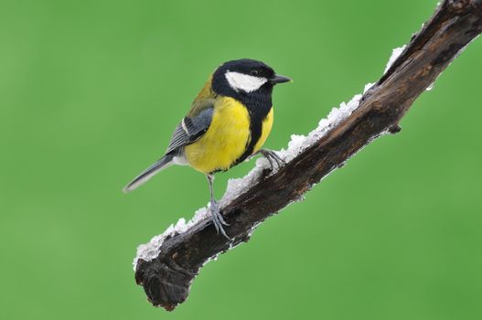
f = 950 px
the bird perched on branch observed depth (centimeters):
53.2
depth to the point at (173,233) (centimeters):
55.5
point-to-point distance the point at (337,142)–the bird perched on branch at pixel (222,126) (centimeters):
7.1
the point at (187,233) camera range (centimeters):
54.8
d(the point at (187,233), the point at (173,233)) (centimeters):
1.2
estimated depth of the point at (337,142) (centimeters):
49.7
